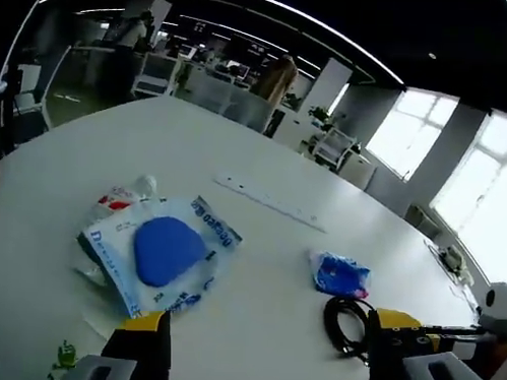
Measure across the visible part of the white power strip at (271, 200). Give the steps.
Actual span ≈ 28.2 cm
Edges: (217, 175), (321, 224)
Span in the image = √((321 − 217)² + (224 − 175)²) = 115 px
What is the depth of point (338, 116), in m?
5.611
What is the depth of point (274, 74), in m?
2.176
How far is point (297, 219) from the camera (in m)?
0.495
